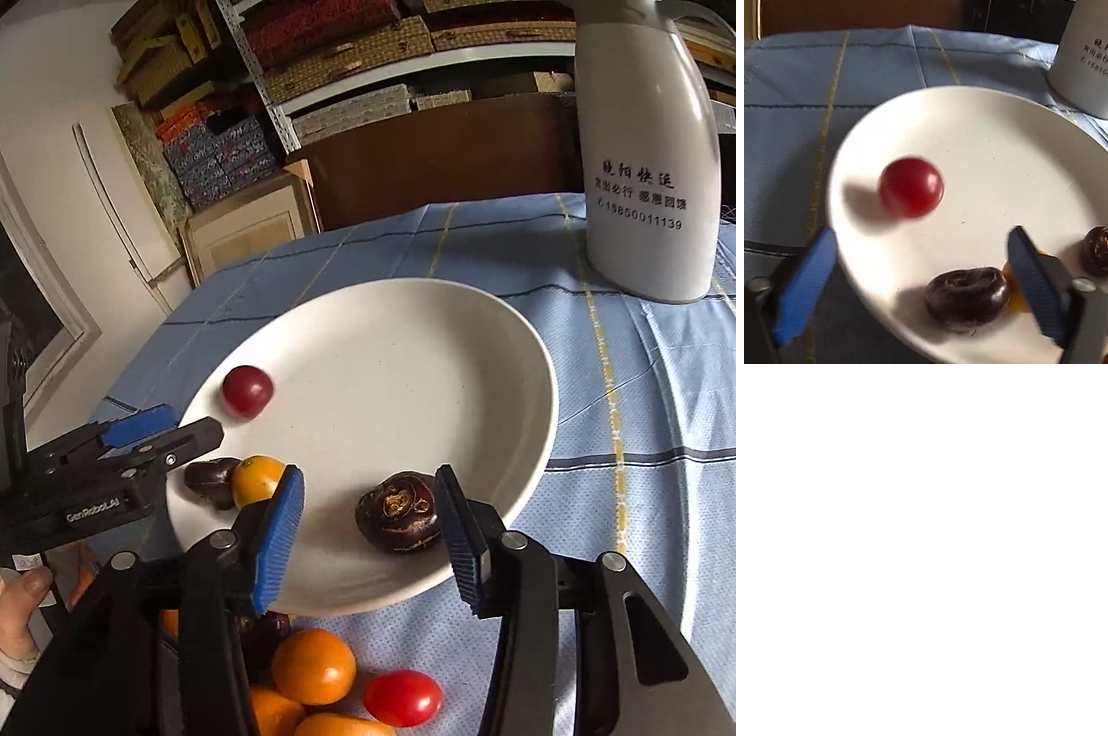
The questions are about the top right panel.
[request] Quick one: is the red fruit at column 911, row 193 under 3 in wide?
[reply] Yes.
